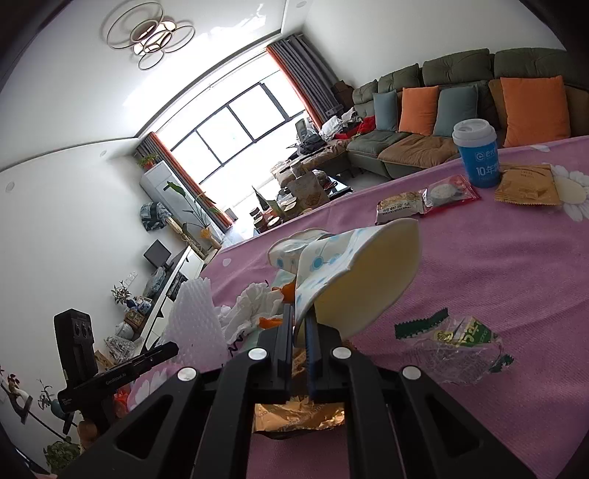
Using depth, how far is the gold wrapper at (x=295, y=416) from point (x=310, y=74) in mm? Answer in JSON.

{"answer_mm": 3640}

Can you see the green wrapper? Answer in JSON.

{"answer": true}

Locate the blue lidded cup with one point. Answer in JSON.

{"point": [477, 158]}

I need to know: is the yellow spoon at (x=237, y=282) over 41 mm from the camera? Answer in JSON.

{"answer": null}

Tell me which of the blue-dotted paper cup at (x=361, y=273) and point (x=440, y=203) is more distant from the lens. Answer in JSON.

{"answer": "point (x=440, y=203)"}

